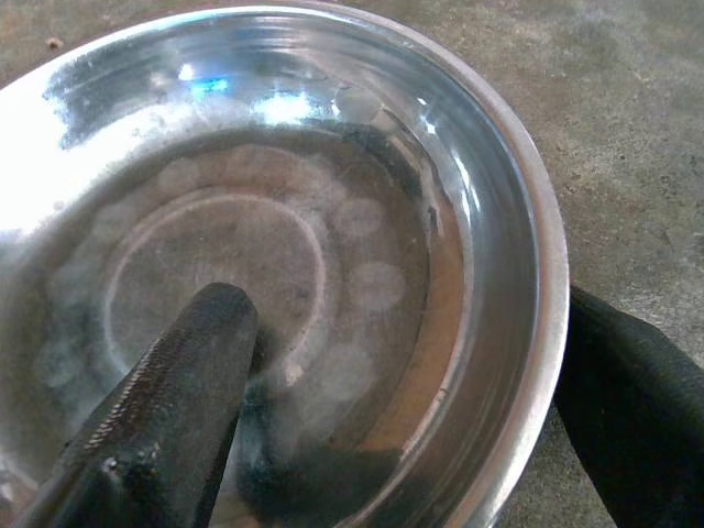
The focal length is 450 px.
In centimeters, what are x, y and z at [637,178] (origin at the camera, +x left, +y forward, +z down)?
(-8.3, 12.9, -2.3)

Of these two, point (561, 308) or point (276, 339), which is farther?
point (276, 339)

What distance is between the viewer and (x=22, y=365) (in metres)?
0.111

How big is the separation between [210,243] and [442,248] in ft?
0.213

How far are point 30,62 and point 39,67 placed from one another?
3.83 inches

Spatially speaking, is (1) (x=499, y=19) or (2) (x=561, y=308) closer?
(2) (x=561, y=308)

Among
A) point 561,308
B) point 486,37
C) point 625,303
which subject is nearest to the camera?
point 561,308

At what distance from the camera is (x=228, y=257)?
12.4cm

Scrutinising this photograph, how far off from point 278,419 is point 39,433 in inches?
2.19

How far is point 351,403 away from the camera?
0.101 m

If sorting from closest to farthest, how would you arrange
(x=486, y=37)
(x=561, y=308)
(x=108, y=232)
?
(x=561, y=308) → (x=108, y=232) → (x=486, y=37)

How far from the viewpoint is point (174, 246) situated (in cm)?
12.8

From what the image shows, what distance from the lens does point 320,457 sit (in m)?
0.096

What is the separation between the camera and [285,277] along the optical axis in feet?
0.392

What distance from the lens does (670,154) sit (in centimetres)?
13.2

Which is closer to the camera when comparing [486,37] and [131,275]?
[131,275]

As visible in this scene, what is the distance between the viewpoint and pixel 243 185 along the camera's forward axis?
13.5 centimetres

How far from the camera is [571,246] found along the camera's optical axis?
0.394 feet

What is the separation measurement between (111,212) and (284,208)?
5.3 cm

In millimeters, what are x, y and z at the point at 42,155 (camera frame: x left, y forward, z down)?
(87, 125, -29)

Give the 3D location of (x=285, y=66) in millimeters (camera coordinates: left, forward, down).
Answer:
(20, 132, -57)

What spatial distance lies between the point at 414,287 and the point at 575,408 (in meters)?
0.045

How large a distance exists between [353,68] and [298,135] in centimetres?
2.6
